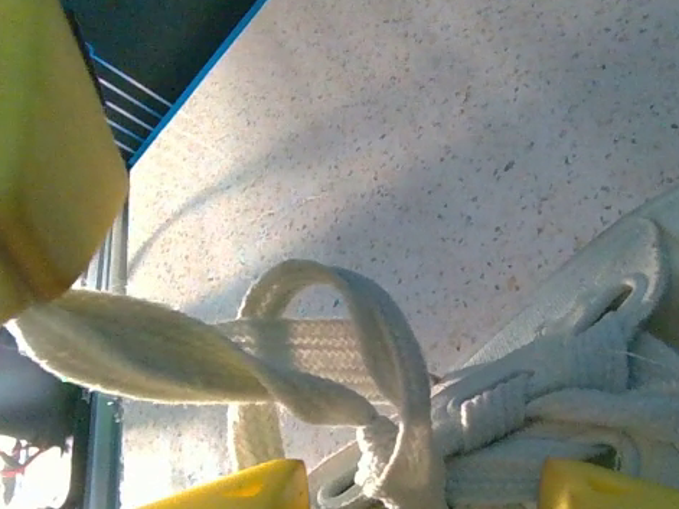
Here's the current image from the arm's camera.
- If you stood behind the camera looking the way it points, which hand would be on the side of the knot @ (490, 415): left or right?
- Right
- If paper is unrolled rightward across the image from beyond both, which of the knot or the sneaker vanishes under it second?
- The sneaker
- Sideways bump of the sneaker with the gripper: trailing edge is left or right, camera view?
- Left
